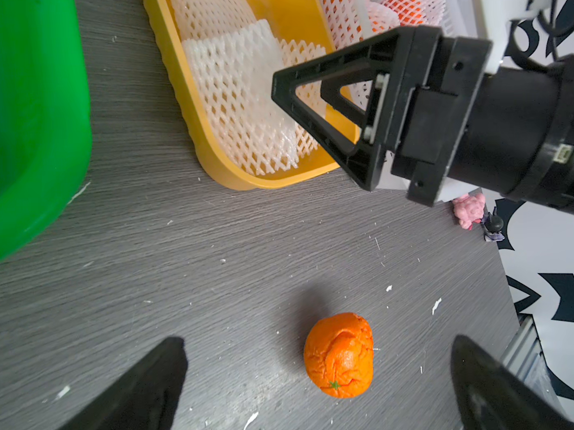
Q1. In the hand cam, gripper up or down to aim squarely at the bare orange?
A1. down

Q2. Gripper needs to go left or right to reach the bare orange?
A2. right

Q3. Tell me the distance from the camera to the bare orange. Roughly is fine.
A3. approximately 23 centimetres

